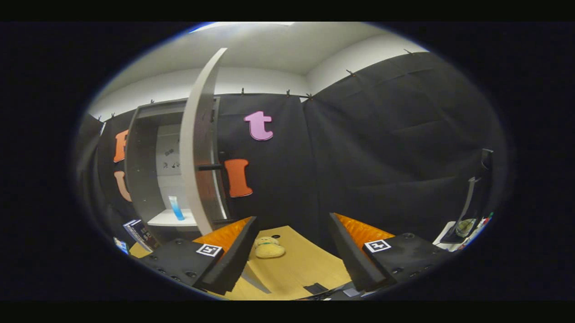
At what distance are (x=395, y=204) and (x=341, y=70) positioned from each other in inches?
68.03

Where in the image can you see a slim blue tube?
[176, 207]

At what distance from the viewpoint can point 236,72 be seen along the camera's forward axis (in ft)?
5.415

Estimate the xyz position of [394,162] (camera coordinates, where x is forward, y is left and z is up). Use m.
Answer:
(0.615, -0.536, 0.001)

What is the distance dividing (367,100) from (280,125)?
1.930 feet

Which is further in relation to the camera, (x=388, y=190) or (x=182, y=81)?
(x=182, y=81)

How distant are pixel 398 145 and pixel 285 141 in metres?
0.683

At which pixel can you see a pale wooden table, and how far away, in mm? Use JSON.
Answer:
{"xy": [297, 266], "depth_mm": 493}

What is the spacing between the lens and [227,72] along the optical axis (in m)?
1.598

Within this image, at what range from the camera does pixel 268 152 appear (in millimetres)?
929

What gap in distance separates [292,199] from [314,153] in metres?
0.396

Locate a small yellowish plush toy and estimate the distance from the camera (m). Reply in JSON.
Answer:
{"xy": [268, 248], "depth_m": 0.597}

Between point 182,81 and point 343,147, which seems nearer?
point 343,147

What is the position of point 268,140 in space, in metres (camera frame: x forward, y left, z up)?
(0.941, 0.119, 0.154)

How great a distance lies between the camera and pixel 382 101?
62.3cm

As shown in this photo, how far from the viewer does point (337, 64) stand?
143.3 cm

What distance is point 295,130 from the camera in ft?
3.330

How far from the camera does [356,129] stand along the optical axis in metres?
0.807

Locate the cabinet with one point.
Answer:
[143,175]

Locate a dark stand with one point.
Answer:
(472, 197)

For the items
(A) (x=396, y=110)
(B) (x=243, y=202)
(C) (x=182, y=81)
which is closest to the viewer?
(A) (x=396, y=110)

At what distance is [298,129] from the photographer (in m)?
1.025
